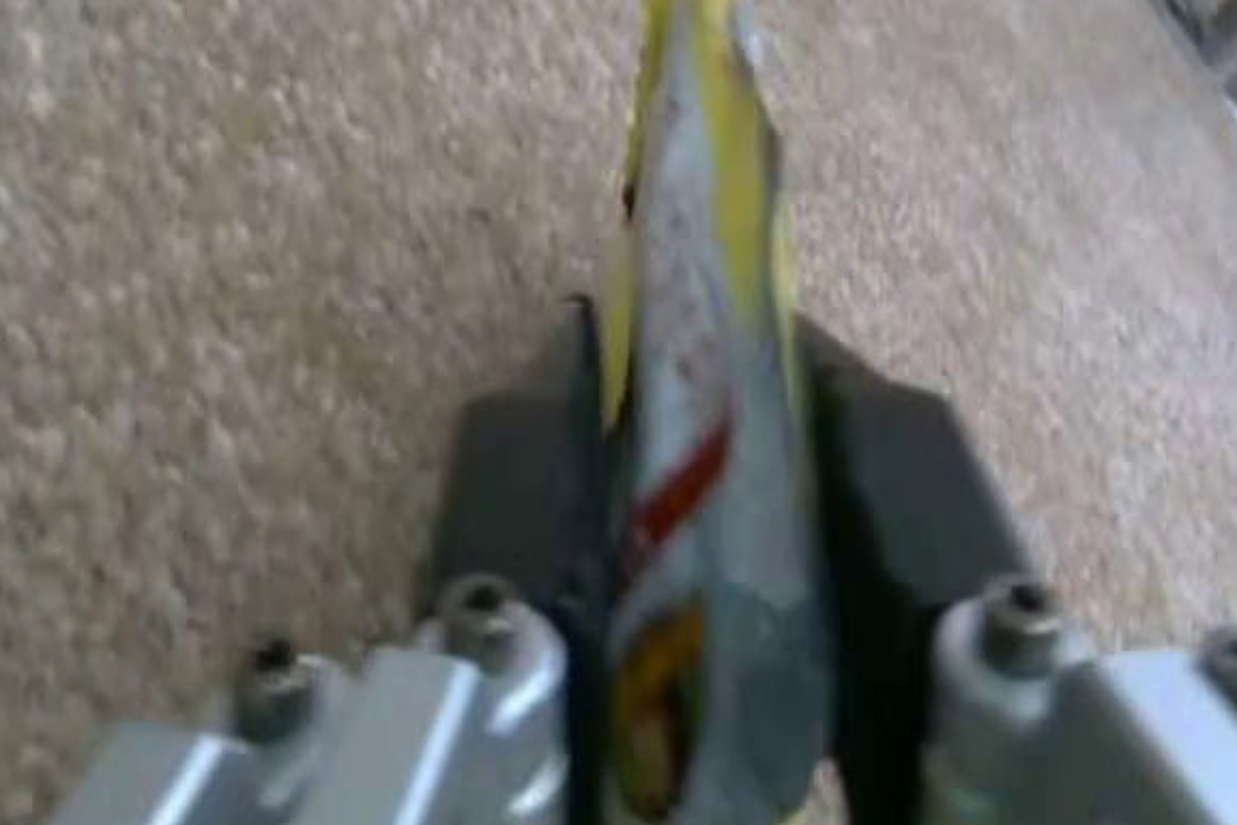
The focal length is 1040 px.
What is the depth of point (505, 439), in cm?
10.5
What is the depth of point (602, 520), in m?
0.10
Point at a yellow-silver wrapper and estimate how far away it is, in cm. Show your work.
Pixel: (696, 179)
Endpoints: (610, 476), (816, 475)
Span in pixels = sqrt((816 - 610)**2 + (476 - 475)**2) = 206 px
Physical span ~ 2.2 cm
Distance = focal length * physical span / span in pixels = 1040 * 2.2 / 206 = 11.1 cm
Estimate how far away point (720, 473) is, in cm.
10.8
